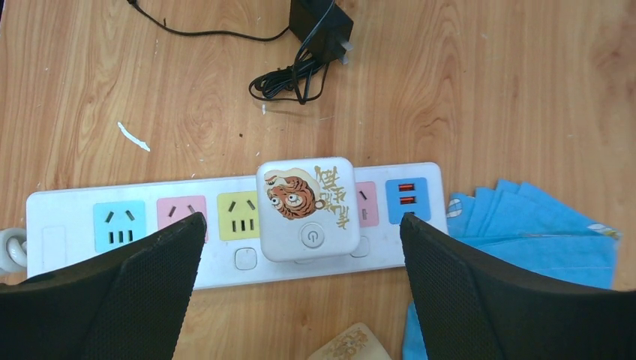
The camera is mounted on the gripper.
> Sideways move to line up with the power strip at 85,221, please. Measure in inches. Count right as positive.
-6.0
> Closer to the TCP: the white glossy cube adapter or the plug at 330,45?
white glossy cube adapter
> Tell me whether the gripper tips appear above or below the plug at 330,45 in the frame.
Below
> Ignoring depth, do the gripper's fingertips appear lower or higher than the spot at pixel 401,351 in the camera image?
Higher
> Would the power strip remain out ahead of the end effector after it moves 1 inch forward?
Yes
